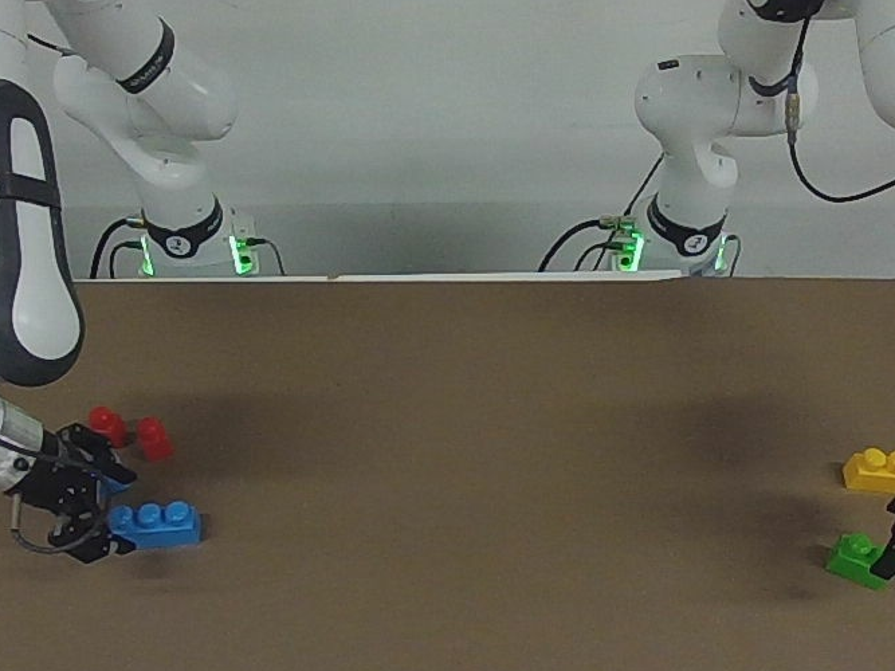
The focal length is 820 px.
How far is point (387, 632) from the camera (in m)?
0.920
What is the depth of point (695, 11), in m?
1.552
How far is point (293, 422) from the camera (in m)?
1.087
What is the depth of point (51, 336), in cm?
70.5
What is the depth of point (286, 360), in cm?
114.9
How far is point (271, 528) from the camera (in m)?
0.993
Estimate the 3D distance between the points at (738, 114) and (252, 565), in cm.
88.3
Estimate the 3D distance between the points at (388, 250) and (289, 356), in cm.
93.9
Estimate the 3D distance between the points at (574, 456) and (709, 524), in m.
0.184
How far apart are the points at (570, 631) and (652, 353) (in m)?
0.444
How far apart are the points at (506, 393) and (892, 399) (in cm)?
52.6
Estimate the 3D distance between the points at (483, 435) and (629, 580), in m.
0.264
